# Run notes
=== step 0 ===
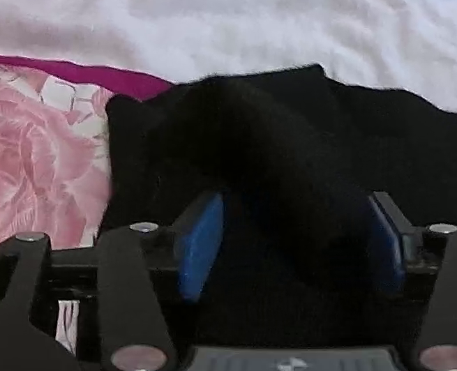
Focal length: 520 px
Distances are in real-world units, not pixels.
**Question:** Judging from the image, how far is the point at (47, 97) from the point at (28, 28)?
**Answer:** Approx. 6.2 cm.

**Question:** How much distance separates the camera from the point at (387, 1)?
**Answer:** Approx. 34.1 cm.

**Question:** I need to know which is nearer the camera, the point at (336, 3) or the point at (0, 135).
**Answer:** The point at (0, 135).

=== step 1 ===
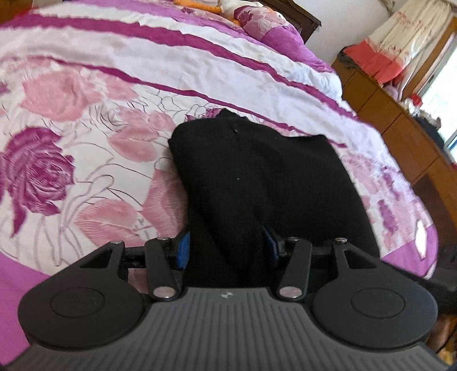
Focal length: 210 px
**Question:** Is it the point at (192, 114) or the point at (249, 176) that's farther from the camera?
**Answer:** The point at (192, 114).

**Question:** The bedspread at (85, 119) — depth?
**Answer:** Approx. 17.7 cm.

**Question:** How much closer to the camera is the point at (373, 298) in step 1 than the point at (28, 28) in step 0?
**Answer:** 23.6 cm.

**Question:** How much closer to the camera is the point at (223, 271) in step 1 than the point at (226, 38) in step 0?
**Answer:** 17.0 cm.

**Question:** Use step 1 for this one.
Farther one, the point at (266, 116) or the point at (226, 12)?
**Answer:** The point at (226, 12).

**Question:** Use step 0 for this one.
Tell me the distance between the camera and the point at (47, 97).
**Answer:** Approx. 25.2 cm.

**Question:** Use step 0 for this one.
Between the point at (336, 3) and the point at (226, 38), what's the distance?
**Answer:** Approx. 8.9 cm.

